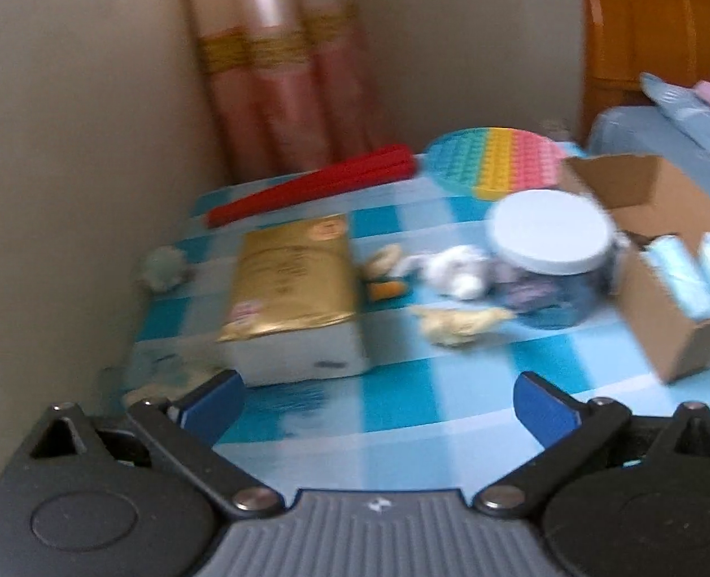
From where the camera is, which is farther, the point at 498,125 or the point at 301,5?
the point at 498,125

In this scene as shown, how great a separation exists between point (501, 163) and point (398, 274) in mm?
253

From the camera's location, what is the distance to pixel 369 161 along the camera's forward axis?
1.723 ft

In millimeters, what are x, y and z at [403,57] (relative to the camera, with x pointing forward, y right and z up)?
(1062, 131, 655)

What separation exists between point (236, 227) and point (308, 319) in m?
0.268

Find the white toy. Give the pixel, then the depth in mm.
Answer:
[457, 269], 332 mm

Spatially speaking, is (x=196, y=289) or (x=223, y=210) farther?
(x=223, y=210)

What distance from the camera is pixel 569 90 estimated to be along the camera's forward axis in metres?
1.099

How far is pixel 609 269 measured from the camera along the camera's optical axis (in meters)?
0.297

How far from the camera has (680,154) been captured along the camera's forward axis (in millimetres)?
708

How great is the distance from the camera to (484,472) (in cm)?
23.1

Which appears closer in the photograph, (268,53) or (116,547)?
(116,547)

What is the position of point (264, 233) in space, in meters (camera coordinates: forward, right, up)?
(0.360, -0.079, 0.047)

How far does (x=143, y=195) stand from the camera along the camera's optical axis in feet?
1.391

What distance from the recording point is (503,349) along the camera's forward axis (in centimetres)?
29.9

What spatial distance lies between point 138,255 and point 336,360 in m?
0.259

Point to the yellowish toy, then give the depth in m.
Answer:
(457, 325), 0.293 m

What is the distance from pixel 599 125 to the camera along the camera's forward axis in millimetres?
962

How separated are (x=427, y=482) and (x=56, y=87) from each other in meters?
0.417
